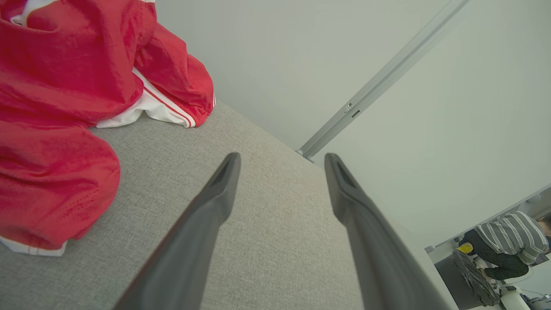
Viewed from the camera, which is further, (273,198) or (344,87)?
(344,87)

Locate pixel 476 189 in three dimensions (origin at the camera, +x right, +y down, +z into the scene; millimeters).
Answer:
(928, 191, 932)

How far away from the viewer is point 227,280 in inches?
7.85

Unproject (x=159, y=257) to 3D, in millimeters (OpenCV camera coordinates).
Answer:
(-32, 30, 57)

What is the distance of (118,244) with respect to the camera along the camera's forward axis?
0.165 m

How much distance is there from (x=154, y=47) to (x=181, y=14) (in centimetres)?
44.5

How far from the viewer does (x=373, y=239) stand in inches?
2.54

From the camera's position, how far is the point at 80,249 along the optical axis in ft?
0.487

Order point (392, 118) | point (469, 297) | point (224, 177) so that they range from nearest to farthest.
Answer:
point (224, 177)
point (392, 118)
point (469, 297)

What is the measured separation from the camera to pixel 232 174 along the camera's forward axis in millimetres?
90

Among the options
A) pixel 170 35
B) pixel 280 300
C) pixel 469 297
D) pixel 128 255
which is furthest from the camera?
pixel 469 297

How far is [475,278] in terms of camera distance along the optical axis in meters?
0.994

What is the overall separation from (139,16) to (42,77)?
116 millimetres

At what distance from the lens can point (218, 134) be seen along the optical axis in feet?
1.109

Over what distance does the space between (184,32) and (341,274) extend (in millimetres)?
724

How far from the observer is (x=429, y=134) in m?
0.794

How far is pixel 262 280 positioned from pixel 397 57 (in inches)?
28.44

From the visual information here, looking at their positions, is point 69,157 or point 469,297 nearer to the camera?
point 69,157

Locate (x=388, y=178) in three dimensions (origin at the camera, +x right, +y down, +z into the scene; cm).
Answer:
(50.3, 13.5, 92.0)

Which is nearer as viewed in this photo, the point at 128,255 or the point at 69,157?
the point at 69,157

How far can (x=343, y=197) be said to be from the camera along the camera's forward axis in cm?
8.0

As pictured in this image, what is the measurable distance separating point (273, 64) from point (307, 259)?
574 millimetres

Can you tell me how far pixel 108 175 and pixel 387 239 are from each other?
18.6 centimetres
